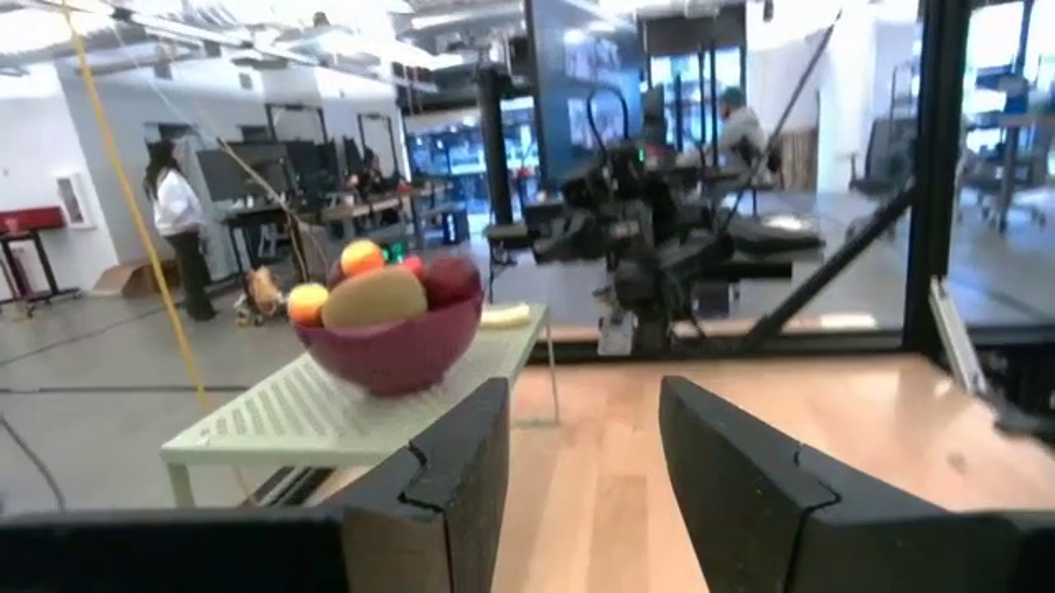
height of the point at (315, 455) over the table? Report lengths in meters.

0.16

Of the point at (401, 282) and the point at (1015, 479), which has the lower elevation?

point at (1015, 479)

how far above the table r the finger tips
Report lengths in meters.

0.29

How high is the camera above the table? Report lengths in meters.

0.34

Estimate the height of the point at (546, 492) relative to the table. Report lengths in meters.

0.00

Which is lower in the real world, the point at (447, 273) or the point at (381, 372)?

point at (381, 372)

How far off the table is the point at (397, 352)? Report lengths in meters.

0.21

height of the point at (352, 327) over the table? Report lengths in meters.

0.23

